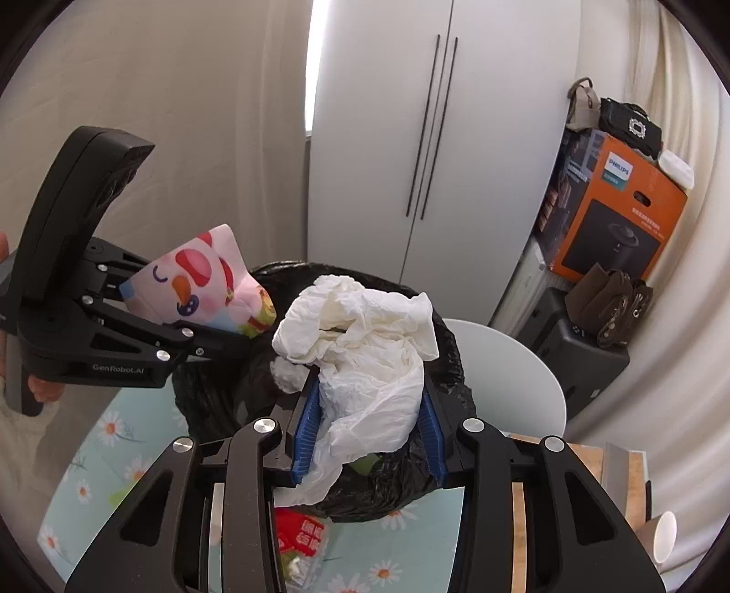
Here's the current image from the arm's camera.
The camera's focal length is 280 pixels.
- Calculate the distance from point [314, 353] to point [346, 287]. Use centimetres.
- roughly 2.8 centimetres
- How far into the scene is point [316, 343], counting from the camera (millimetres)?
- Close to 102 millimetres.
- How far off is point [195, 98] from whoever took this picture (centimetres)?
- I'd estimate 45.2 centimetres.
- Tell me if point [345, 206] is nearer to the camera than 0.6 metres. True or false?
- false
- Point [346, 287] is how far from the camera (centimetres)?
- About 11.0 centimetres.
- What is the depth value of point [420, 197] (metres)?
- Somewhere near 1.079 metres.
